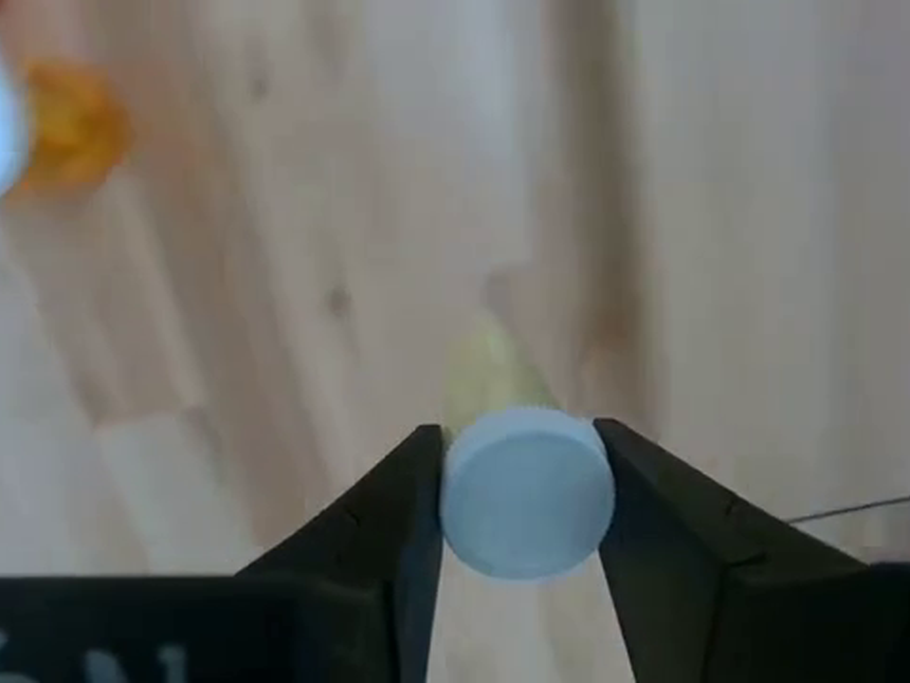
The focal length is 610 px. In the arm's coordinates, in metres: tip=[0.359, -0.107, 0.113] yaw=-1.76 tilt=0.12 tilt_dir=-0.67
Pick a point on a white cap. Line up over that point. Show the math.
White cap: at (527, 484)
Going straight down, the gripper lands at: (510, 448)
Gap right in the image ≈ -0.002 m
Gap up in the image ≈ 0.005 m (measured parallel to the ground, though from here the point appears below the landing spot)
Image right, in the arm's axes = (cos(yaw), sin(yaw)) = (cos(-1.76), sin(-1.76)) = (-0.188, -0.982)
Image up, in the arm's axes = (-sin(yaw), cos(yaw)) = (0.982, -0.188)
Move = gap right × image right + gap up × image up = -0.002 × (-0.188, -0.982) + 0.005 × (0.982, -0.188) = (0.005, 0.001) m
Goal = tip + move = (0.359, -0.107) + (0.005, 0.001) = (0.364, -0.106) m
Length of the move = √(0.005² + 0.001²) = 0.005 m
Lined up to begin with (within 0.02 m)? 0.005 < 0.02, so yes
